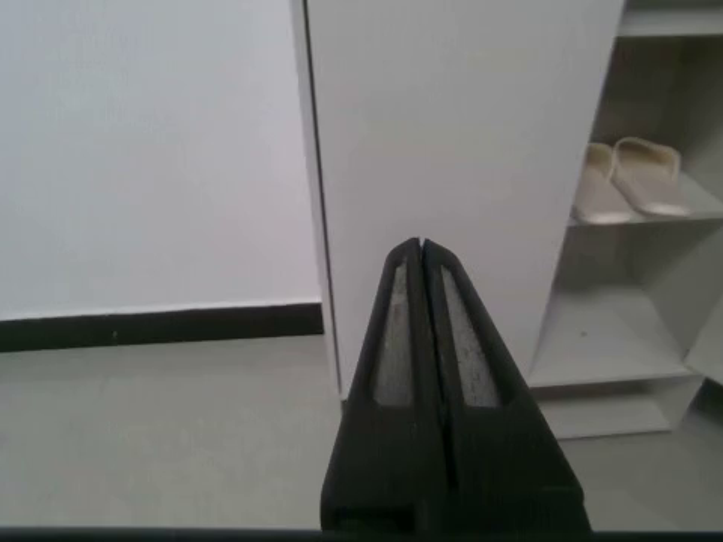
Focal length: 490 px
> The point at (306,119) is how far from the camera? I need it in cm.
Its depth is about 34.9 cm.
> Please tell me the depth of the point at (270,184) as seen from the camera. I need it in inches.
24.6 in from the camera.
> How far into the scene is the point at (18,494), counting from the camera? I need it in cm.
The camera is 59.1 cm from the point at (18,494).
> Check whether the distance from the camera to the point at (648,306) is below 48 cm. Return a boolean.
false
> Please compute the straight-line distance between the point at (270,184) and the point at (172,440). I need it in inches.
Roughly 13.8 in.
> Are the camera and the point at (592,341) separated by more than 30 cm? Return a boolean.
true
